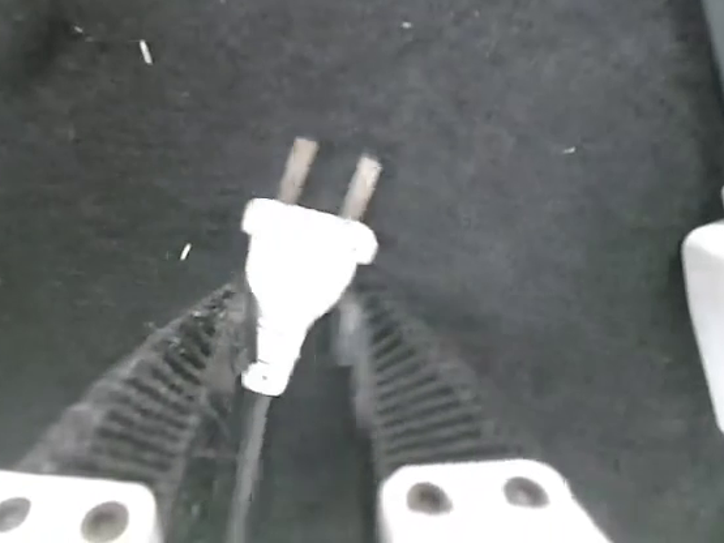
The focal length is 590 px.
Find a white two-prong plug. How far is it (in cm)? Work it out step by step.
Location: (307, 252)
Opposite edges: (245, 266), (355, 270)
Apparent span = √((355 - 245)² + (270 - 266)²) = 110 px
Physical span ≈ 2.1 cm
Depth = focal length · physical span / apparent span = 590 · 2.1 / 110 = 11.3 cm
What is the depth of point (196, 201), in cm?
11.8
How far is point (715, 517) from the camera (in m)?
0.133
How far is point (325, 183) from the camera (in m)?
0.118
